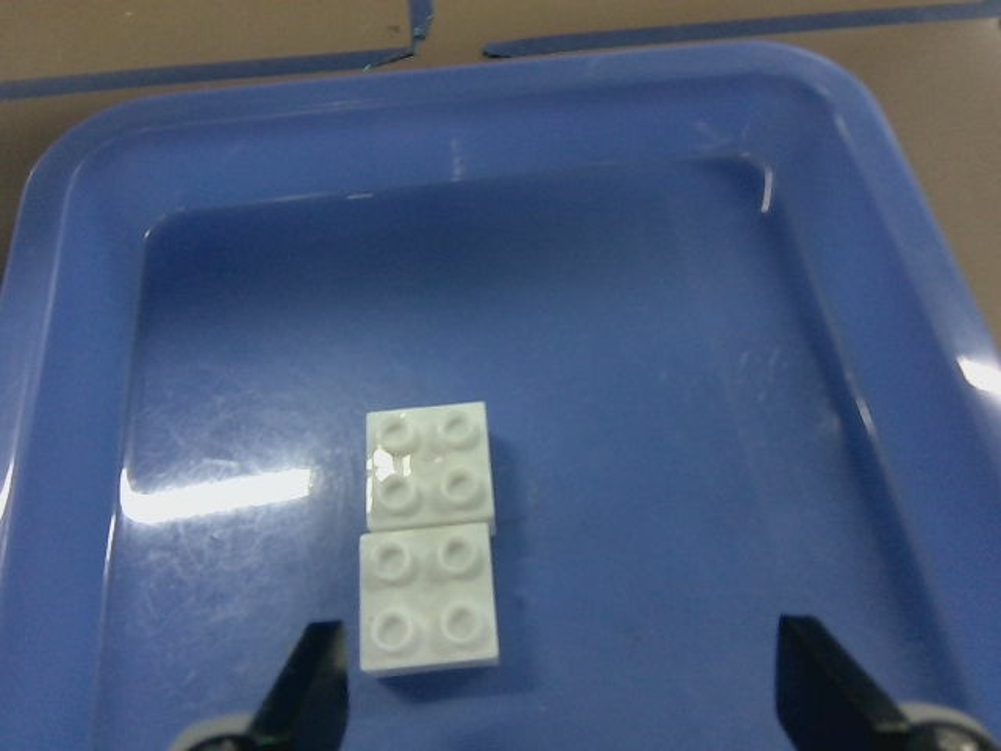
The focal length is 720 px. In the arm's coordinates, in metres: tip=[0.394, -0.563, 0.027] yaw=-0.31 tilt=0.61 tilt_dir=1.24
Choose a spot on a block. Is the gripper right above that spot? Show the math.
Block: pixel (429, 617)
Going straight down, the gripper lands at: (551, 661)
Error right in the image ≈ -0.030 m
Error up in the image ≈ 0.007 m
Image right, in the arm's axes = (cos(yaw), sin(yaw)) = (cos(-0.31), sin(-0.31)) = (0.952, -0.305)
Image up, in the arm's axes = (-sin(yaw), cos(yaw)) = (0.305, 0.952)
Move = error right × image right + error up × image up = -0.030 × (0.952, -0.305) + 0.007 × (0.305, 0.952) = (-0.026, 0.016) m
Goal = tip + move = (0.394, -0.563) + (-0.026, 0.016) = (0.368, -0.547) m
Length of the move = √((-0.026)² + 0.016²) = 0.031 m
Lined up (within 0.02 m)? 0.031 ≥ 0.02, so no
